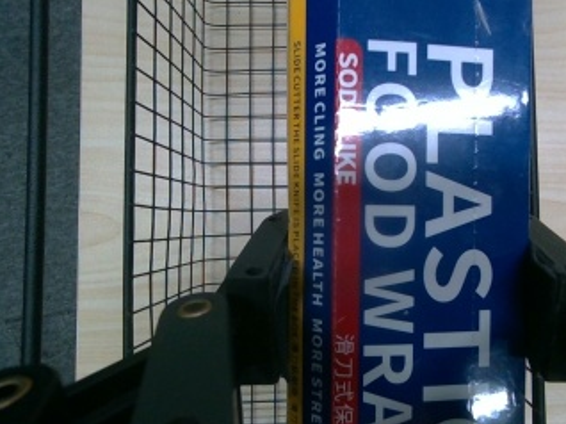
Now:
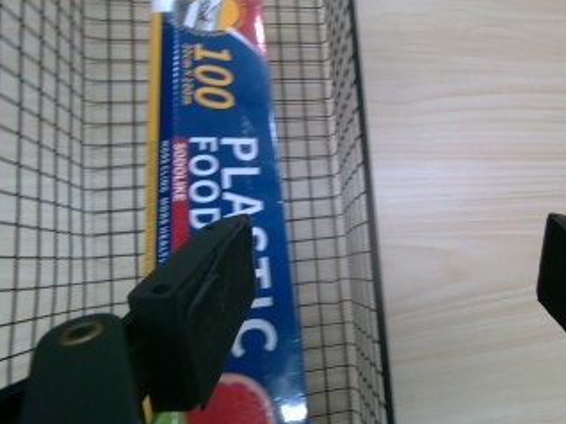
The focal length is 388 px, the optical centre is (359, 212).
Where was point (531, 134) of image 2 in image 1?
out of view
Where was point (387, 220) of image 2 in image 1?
hidden
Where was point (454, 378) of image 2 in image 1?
out of view
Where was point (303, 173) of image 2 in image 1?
hidden
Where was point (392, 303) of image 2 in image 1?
hidden
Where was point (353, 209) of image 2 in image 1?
hidden
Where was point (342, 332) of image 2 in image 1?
hidden
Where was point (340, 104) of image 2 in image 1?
hidden
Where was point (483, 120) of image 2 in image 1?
out of view
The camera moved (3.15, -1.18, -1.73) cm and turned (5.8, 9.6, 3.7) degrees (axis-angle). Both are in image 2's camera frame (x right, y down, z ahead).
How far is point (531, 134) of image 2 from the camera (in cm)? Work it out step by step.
In image 1: out of view, so can't triangulate
Estimated depth ≈ 28.5 cm
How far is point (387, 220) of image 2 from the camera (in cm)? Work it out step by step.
In image 1: hidden, so can't triangulate
Estimated depth ≈ 25.4 cm
